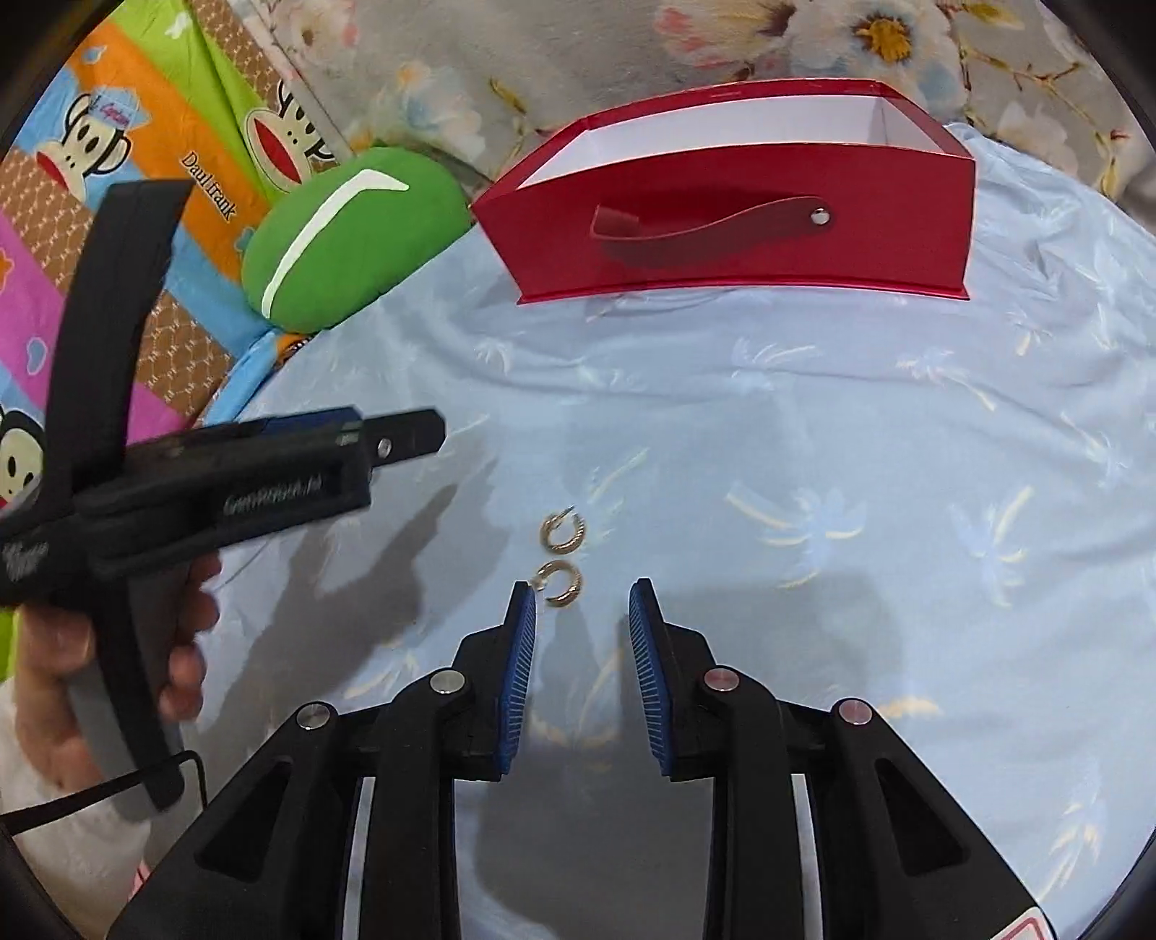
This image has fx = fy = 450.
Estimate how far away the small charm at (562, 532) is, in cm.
17.4
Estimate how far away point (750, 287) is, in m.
0.24
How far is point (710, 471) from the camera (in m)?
0.17
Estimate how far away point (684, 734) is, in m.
0.07
